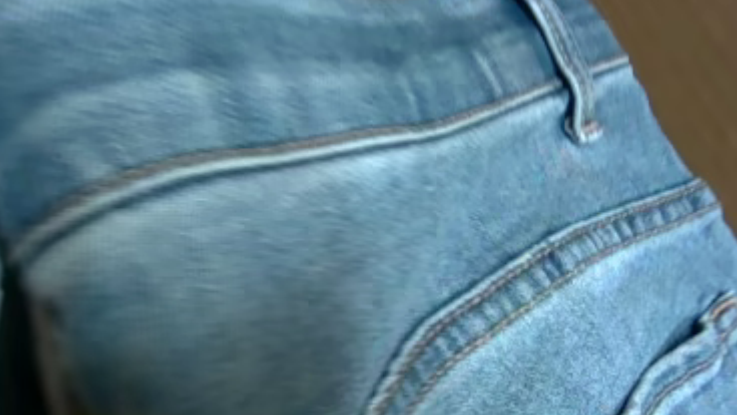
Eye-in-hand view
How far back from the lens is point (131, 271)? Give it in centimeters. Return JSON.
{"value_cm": 8.3}

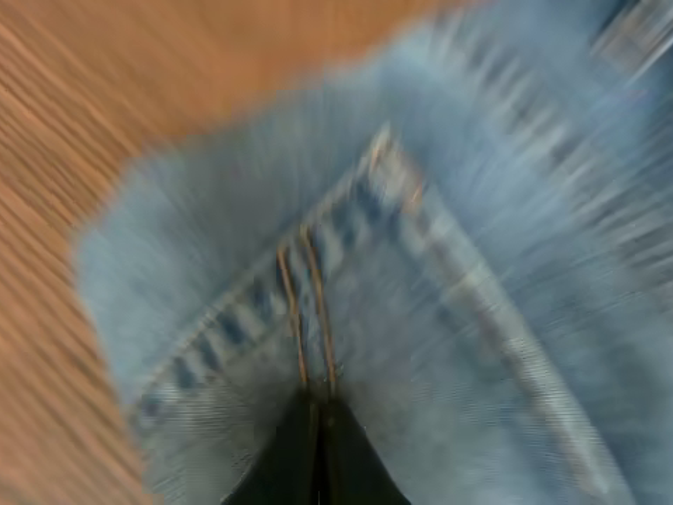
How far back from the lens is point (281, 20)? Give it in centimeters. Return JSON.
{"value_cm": 17.7}

